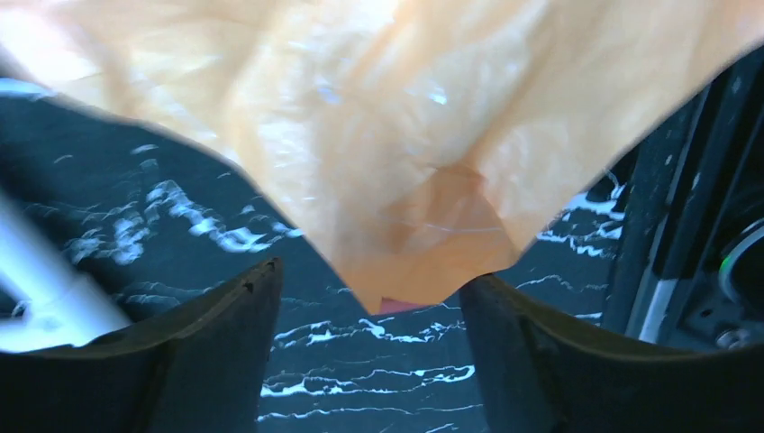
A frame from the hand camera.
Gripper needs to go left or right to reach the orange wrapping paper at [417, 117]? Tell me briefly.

To center on the orange wrapping paper at [417, 117], the arm must translate right.

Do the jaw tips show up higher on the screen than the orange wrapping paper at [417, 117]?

No.

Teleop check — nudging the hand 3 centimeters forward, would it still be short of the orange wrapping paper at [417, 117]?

yes

